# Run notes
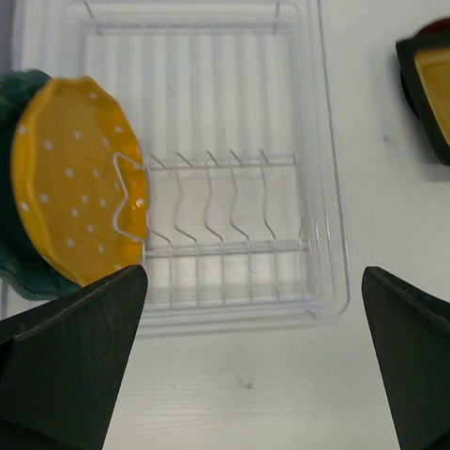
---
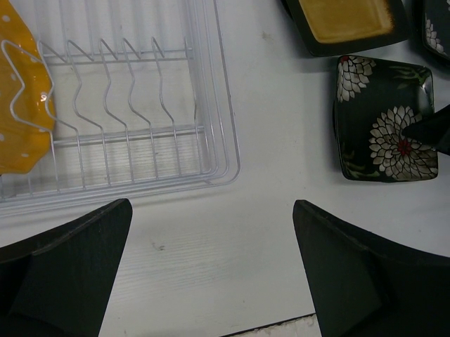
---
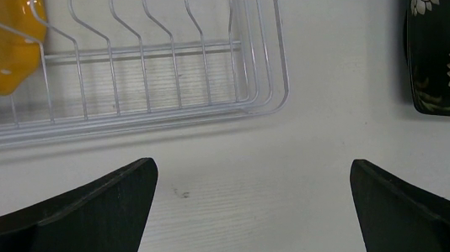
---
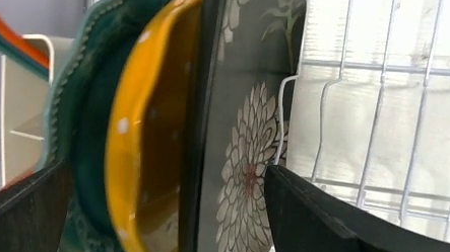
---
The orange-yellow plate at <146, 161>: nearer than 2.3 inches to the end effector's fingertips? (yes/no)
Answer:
yes
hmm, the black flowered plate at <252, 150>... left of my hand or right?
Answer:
right
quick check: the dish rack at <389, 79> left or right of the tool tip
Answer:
right
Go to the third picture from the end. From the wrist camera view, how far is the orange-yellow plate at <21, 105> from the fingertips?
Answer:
11.1 inches
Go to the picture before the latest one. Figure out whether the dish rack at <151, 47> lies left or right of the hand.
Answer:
left
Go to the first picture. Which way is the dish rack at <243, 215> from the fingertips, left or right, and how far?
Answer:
left: 1.0 inches
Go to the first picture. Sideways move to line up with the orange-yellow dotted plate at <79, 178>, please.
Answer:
left: 6.4 inches
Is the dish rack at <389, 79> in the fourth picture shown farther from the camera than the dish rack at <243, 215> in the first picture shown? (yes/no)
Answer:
no
